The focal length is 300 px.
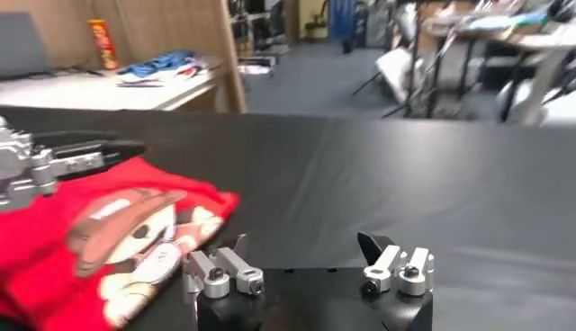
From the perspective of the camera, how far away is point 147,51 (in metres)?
1.486

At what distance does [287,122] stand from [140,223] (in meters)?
0.394

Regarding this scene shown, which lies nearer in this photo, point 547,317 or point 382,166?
point 547,317

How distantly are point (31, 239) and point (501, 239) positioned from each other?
19.97 inches

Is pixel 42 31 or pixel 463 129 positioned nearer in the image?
pixel 463 129

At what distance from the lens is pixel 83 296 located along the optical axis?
0.256 m

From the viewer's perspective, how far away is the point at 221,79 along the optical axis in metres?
1.258

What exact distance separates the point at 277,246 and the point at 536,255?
0.272 meters

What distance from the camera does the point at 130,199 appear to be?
0.359 m

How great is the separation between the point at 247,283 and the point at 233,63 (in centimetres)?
105.1

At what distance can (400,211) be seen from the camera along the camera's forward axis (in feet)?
1.230

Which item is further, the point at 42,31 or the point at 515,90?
the point at 515,90

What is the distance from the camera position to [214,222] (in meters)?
0.341

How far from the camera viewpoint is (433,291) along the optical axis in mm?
274

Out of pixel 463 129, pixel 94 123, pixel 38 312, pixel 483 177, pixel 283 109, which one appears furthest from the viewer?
pixel 283 109

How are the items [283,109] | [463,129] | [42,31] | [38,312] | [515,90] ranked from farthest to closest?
[283,109] > [515,90] > [42,31] > [463,129] > [38,312]

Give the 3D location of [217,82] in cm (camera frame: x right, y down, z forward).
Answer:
(-30.4, -36.9, 123.8)

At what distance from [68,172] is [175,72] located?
0.854 meters

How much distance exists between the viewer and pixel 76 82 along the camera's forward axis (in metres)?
1.099

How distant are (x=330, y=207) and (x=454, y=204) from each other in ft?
0.531

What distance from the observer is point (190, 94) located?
41.62 inches

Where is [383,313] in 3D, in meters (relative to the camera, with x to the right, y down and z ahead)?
(0.041, 0.063, 0.130)

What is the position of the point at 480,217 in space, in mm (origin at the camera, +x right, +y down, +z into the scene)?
(234, 57, 362)
